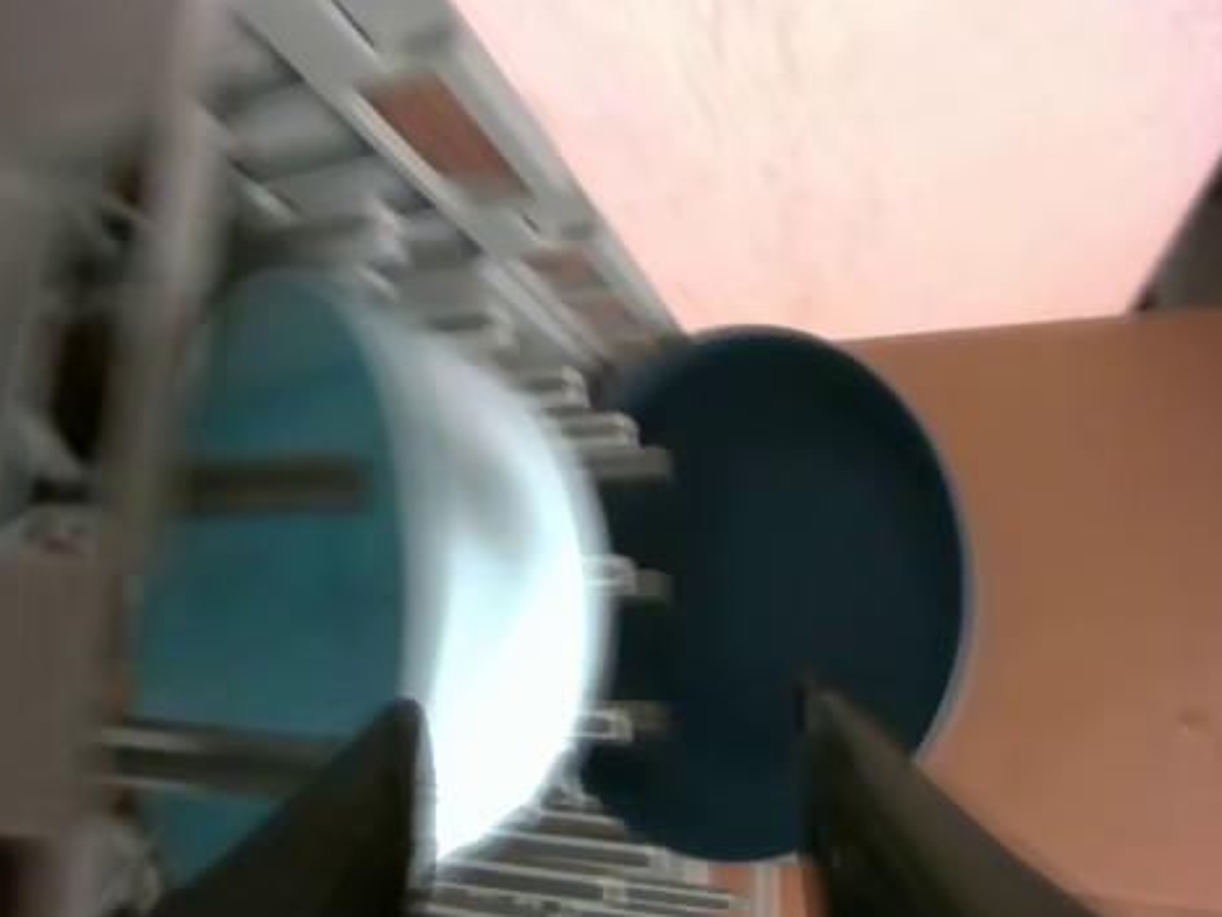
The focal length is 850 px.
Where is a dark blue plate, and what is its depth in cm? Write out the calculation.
Pixel: (797, 529)
Endpoints: (761, 857), (803, 337)
Apparent size = √((803 - 761)² + (857 - 337)²) = 522 px
Physical size ≈ 19.4 cm
Depth = focal length × physical size / apparent size = 850 × 19.4 / 522 = 31.6 cm
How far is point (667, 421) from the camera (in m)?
0.37
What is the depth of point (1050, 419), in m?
0.65
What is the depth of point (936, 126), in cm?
41.1
